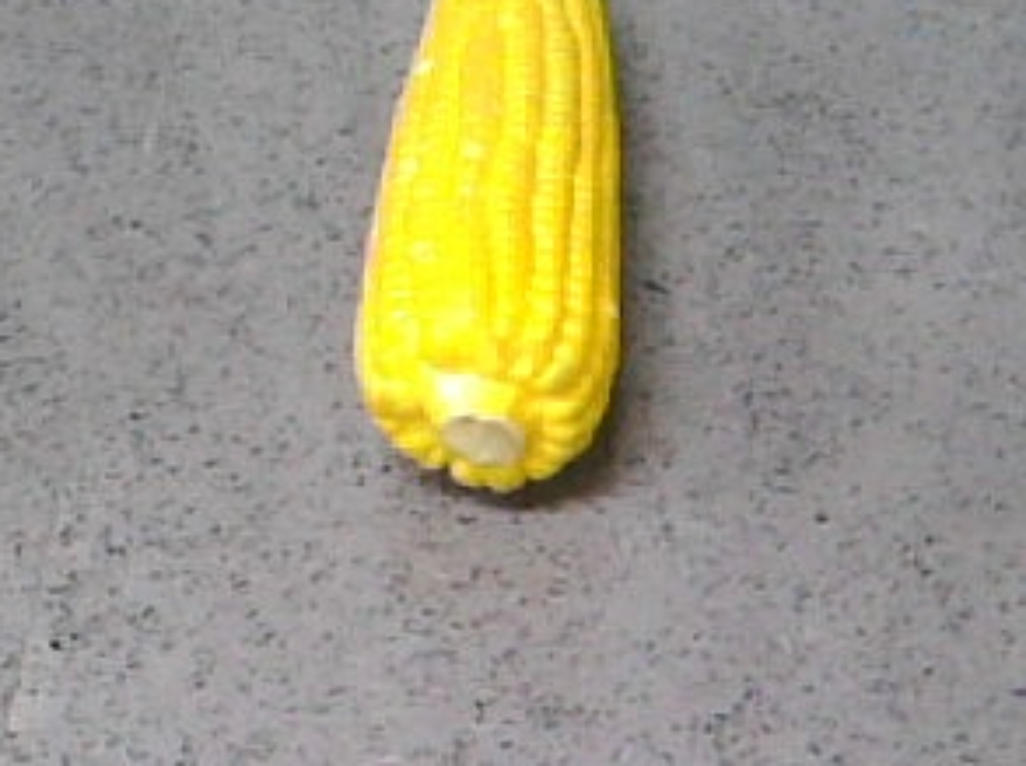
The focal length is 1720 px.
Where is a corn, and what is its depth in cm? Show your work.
Position in the image: (488, 288)
Opposite edges: (379, 195), (618, 195)
Span in pixels = 618 - 379 = 239 px
True span: about 4.9 cm
Distance from the camera = focal length * true span / span in pixels = 1720 * 4.9 / 239 = 35.3 cm
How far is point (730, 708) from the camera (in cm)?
31.8
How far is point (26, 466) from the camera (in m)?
0.364
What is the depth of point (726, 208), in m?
0.403
